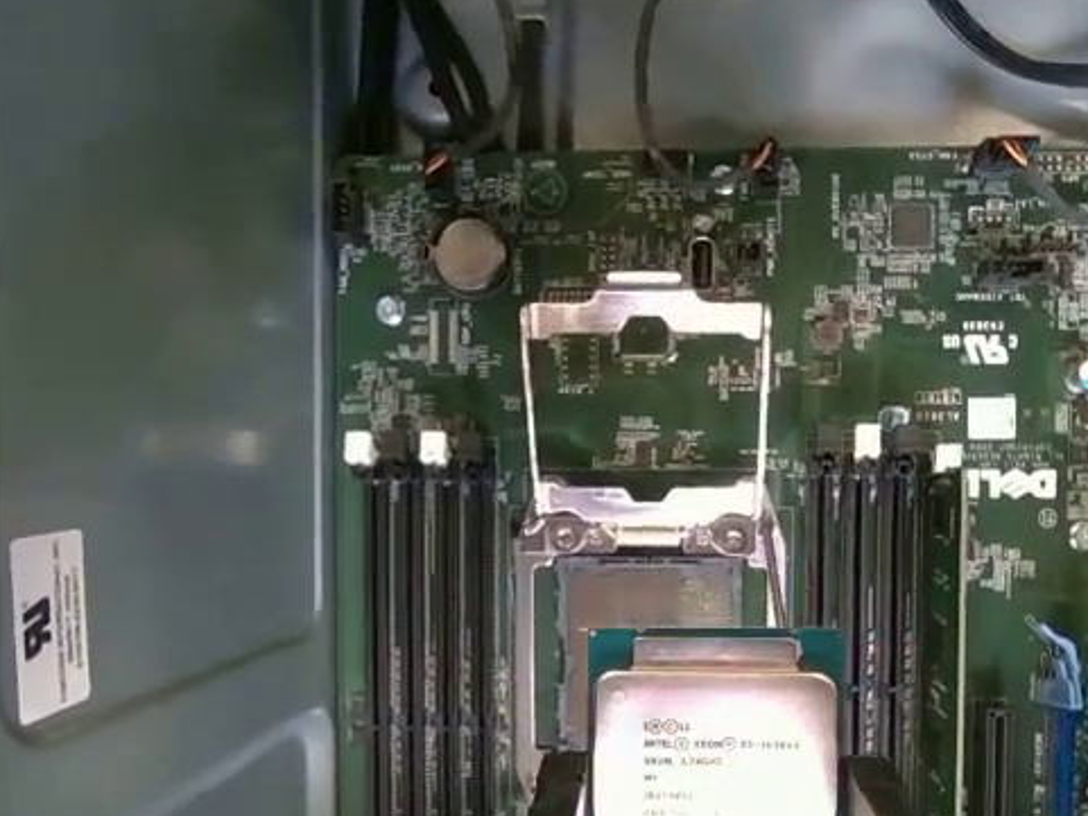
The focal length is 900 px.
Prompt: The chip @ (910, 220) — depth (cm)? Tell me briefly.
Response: Depth: 24.5 cm.

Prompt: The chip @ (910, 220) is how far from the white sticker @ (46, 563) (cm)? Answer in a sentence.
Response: It's about 21.7 cm.

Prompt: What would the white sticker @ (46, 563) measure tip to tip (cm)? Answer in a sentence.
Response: It's 3.0 cm long.

